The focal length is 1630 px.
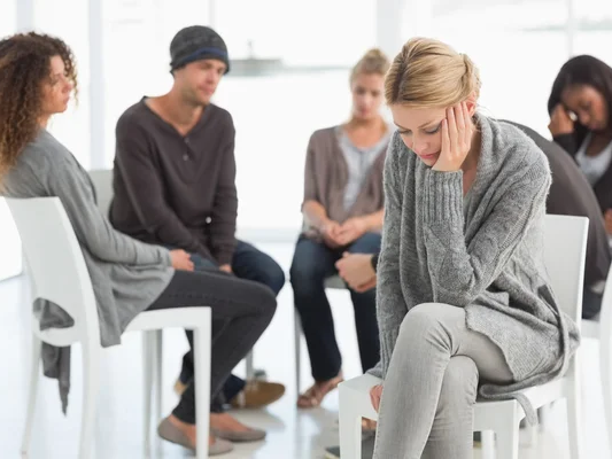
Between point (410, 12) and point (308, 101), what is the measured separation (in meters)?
1.20

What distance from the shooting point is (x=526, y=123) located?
10.6 metres

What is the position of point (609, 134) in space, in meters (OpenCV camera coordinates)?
(0.99, -0.31, 5.31)

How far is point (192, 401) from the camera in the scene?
4561mm

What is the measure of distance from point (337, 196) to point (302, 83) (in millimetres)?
5931

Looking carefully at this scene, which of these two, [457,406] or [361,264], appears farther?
[361,264]

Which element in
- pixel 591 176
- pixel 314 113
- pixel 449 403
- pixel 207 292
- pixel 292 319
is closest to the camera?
pixel 449 403

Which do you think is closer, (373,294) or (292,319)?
(373,294)

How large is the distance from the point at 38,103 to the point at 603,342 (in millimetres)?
1574

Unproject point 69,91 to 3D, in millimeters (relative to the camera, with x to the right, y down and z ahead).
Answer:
(-633, -370, 4354)

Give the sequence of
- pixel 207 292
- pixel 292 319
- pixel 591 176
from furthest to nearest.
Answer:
pixel 292 319 → pixel 591 176 → pixel 207 292

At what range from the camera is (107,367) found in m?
6.23

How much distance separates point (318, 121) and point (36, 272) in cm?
715

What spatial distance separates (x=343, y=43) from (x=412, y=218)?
7922 mm

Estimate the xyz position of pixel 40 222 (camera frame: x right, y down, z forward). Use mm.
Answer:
(-651, -18, 3992)

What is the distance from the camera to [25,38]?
4.26m

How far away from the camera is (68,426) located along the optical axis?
200 inches

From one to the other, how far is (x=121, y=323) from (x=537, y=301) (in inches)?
52.8

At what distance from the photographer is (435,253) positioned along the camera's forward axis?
307 cm

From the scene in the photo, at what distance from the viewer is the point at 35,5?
9359 mm

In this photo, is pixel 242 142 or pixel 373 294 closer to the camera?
pixel 373 294

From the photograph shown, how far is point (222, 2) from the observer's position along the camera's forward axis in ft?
36.5

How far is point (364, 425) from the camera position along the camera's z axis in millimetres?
4705
